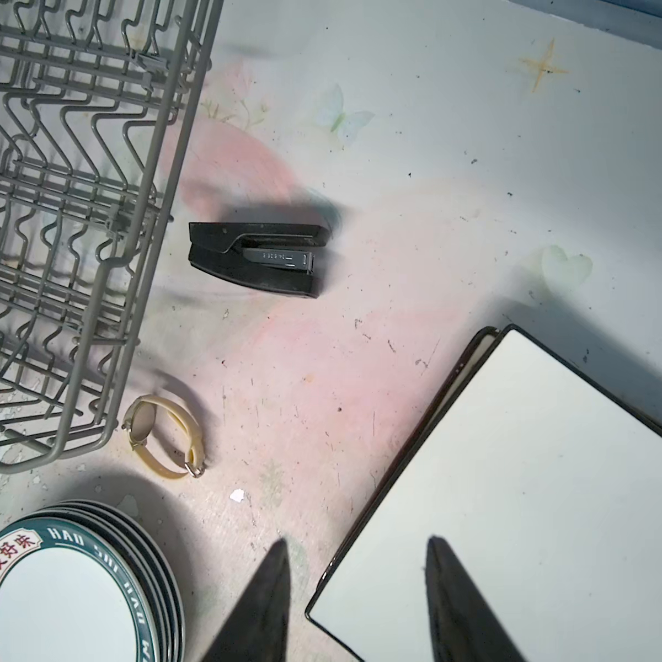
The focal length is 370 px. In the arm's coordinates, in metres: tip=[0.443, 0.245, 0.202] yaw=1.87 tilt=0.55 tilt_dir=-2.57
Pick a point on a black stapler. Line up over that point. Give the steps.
Black stapler: pixel (258, 256)
Where the gripper would land: (391, 432)
Gap right in the image ≈ -0.096 m
Gap up in the image ≈ 0.121 m
Image right, in the arm's axes = (cos(yaw), sin(yaw)) = (cos(1.87), sin(1.87)) = (-0.295, 0.956)
Image up, in the arm's axes = (-sin(yaw), cos(yaw)) = (-0.956, -0.295)
Move = gap right × image right + gap up × image up = -0.096 × (-0.295, 0.956) + 0.121 × (-0.956, -0.295) = (-0.087, -0.127) m
Goal = tip + move = (0.443, 0.245) + (-0.087, -0.127) = (0.356, 0.118) m
Length of the move = √((-0.087)² + (-0.127)²) = 0.154 m
Lined up already (within 0.02 m)? 0.154 ≥ 0.02, so no
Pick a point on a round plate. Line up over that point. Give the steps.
Round plate: pixel (52, 601)
Where the gripper would land: (391, 432)
Gap right in the image ≈ -0.269 m
Gap up in the image ≈ -0.129 m
Image right, in the arm's axes = (cos(yaw), sin(yaw)) = (cos(1.87), sin(1.87)) = (-0.295, 0.956)
Image up, in the arm's axes = (-sin(yaw), cos(yaw)) = (-0.956, -0.295)
Move = gap right × image right + gap up × image up = -0.269 × (-0.295, 0.956) + (-0.129) × (-0.956, -0.295) = (0.203, -0.219) m
Goal = tip + move = (0.443, 0.245) + (0.203, -0.219) = (0.646, 0.026) m
Length of the move = √(0.203² + (-0.219)²) = 0.299 m
Lined up already (within 0.02 m)? 0.299 ≥ 0.02, so no
